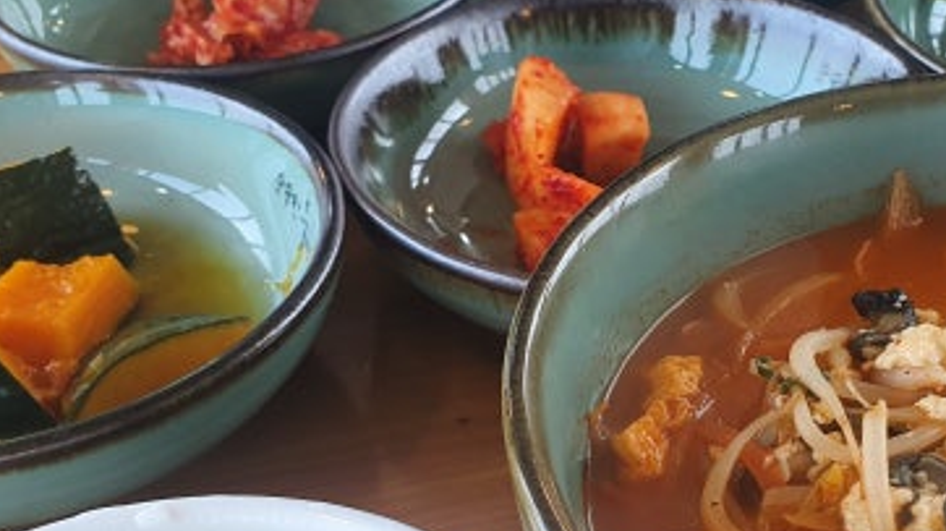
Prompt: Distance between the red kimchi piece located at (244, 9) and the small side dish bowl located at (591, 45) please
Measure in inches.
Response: Best guess: 3.1 in.

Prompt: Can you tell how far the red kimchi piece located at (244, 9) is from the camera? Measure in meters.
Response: The depth is 0.436 m.

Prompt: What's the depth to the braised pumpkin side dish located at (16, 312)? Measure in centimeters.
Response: Somewhere near 35.6 cm.

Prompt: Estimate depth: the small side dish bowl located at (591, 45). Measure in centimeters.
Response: 42.6 cm, roughly.

